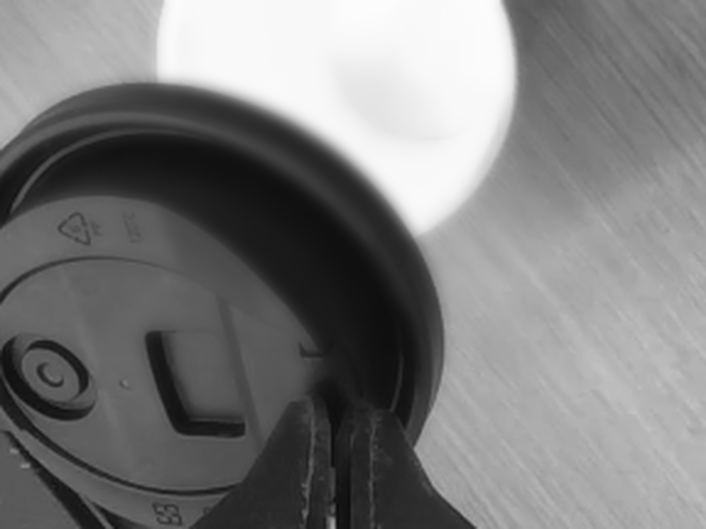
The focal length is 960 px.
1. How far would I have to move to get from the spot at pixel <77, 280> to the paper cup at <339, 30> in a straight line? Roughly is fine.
0.19 metres.
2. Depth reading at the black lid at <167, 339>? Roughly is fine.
0.16 metres.
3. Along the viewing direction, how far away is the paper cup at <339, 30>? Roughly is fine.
0.32 metres.
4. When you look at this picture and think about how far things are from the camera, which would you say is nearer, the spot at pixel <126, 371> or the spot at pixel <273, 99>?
The spot at pixel <126, 371>.
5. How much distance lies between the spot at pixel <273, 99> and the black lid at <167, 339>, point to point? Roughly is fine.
0.14 metres.
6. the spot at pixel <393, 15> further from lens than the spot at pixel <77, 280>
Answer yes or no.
Yes.
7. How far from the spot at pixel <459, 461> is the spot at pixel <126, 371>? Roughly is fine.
0.22 metres.
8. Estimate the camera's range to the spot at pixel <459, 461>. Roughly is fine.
0.36 metres.
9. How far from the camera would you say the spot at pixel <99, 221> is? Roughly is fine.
0.14 metres.
